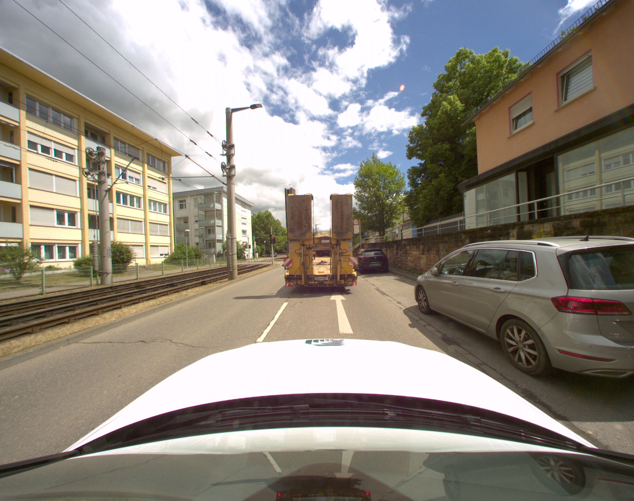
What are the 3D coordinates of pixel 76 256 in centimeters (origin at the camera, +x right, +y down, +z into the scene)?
(-2039, 60, 1979)

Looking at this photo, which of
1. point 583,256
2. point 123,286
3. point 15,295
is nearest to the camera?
point 583,256

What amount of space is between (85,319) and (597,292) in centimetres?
986

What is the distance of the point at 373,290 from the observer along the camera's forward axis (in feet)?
28.5

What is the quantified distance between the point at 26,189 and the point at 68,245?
4.64 m

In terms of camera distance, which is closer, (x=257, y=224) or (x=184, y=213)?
(x=184, y=213)

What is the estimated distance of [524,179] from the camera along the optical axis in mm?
9637

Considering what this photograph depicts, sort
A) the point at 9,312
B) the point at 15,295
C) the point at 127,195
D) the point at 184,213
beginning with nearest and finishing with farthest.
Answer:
the point at 9,312 < the point at 15,295 < the point at 127,195 < the point at 184,213

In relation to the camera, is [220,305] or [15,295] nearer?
[220,305]

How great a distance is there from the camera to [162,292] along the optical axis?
9.79m

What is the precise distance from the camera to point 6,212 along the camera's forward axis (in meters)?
16.3

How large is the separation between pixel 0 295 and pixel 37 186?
11.6 metres

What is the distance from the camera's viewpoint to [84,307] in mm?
7964

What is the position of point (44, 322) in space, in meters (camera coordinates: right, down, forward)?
(-6.61, 1.73, 5.66)

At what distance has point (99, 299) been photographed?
28.1 feet

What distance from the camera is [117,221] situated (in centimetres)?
2327

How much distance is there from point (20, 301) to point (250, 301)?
1014 cm

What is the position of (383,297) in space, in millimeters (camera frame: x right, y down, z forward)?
(1923, 1490, 7403)

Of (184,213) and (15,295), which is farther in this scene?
(184,213)

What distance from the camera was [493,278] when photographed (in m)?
3.34

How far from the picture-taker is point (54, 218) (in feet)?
60.1

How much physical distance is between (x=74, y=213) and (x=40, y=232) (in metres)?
2.91

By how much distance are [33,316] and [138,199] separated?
951 inches
